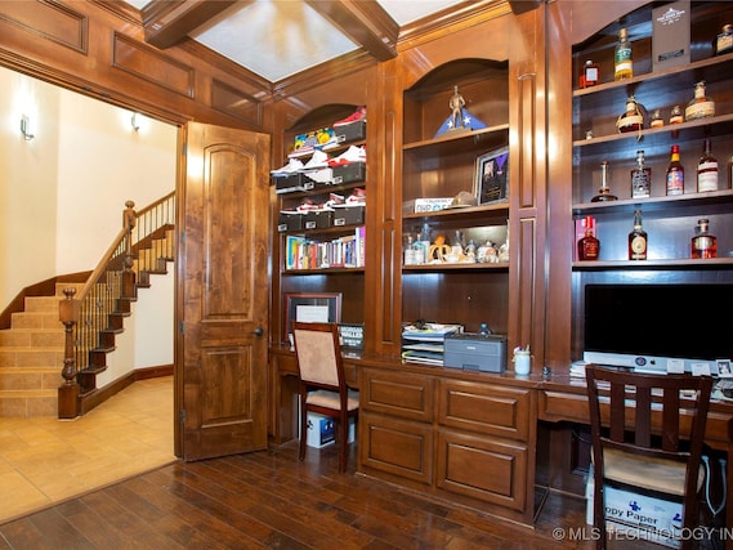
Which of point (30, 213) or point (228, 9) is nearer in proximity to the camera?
point (228, 9)

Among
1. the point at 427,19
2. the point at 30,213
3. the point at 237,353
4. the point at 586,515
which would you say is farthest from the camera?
the point at 30,213

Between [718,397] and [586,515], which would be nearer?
[718,397]

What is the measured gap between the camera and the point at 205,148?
9.89ft

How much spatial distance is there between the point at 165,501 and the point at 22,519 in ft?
2.34

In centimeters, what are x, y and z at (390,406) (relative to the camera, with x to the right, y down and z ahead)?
(16, 86, 255)

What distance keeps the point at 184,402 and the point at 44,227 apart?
4.25 m

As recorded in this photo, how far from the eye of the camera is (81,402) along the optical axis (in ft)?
13.3

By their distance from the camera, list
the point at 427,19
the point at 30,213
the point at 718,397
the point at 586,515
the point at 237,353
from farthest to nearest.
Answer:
the point at 30,213 > the point at 237,353 > the point at 427,19 > the point at 586,515 > the point at 718,397

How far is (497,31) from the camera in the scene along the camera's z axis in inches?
96.8

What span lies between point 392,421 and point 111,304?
445 centimetres

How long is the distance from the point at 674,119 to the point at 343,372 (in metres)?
2.45

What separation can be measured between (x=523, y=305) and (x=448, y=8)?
1.98 m

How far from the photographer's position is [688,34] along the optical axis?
1.99m

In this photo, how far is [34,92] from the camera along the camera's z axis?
535 centimetres

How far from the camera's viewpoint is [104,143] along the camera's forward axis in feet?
20.1

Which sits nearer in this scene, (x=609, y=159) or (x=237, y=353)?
(x=609, y=159)

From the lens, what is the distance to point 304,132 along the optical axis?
3591mm

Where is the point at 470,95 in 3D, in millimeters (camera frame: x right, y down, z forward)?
(781, -1332, 2889)

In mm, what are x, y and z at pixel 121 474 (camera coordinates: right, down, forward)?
(-1690, 1383, 2750)

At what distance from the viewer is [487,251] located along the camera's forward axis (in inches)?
101

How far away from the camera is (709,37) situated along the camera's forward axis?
2142 mm

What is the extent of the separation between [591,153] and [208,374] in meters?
3.05
